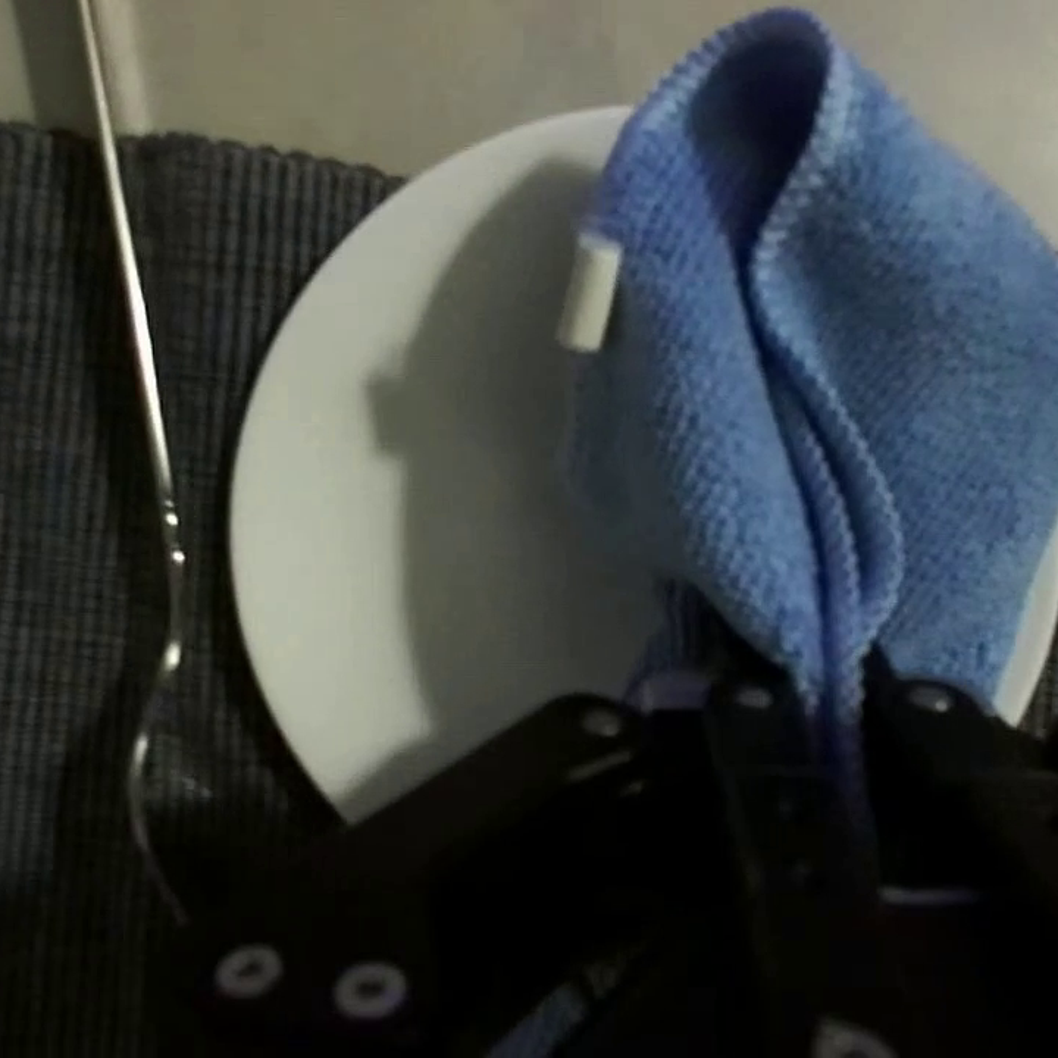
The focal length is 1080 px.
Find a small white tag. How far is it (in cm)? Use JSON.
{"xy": [597, 252], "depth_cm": 13.6}
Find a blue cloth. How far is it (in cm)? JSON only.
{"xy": [851, 372], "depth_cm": 14.3}
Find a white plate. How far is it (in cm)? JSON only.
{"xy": [434, 604], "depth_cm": 18.2}
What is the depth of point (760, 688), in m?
0.130
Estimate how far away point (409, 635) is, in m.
0.181
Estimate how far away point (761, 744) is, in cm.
11.6
